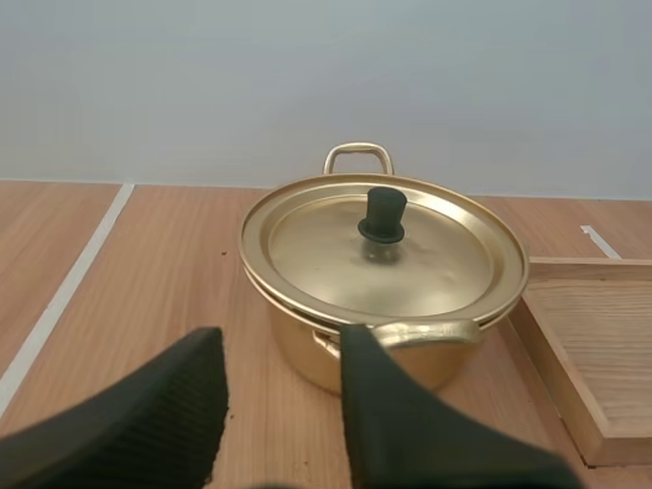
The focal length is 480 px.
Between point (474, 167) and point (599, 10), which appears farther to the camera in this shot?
point (474, 167)

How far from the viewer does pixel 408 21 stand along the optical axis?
406 mm

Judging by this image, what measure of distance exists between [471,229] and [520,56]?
0.214m

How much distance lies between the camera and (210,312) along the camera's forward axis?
332 millimetres

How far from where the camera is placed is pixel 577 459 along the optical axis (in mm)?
253

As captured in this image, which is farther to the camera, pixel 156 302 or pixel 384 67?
pixel 384 67

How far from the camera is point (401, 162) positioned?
0.481 m

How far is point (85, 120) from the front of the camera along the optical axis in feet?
1.446

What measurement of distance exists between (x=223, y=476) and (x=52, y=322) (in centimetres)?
16.2

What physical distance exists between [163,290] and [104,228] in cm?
10.5

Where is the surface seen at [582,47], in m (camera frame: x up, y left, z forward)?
(0.179, -0.232, 0.426)

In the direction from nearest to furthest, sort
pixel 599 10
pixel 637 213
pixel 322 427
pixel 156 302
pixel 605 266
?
pixel 322 427 < pixel 156 302 < pixel 605 266 < pixel 599 10 < pixel 637 213

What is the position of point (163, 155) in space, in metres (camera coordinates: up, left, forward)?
(0.085, 0.155, 0.464)

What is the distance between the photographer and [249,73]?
42.4 cm

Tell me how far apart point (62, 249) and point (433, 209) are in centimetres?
28.8

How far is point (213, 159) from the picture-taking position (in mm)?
468

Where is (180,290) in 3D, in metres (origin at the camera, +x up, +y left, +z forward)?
(-0.033, 0.105, 0.350)

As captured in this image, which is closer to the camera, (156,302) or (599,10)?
(156,302)

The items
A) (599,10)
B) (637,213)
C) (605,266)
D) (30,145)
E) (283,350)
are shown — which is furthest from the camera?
(637,213)

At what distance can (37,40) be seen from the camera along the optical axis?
0.401 m

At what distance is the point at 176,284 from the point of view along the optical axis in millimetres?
356

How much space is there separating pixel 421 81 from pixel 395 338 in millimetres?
309

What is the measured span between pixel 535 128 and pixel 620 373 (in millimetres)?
263
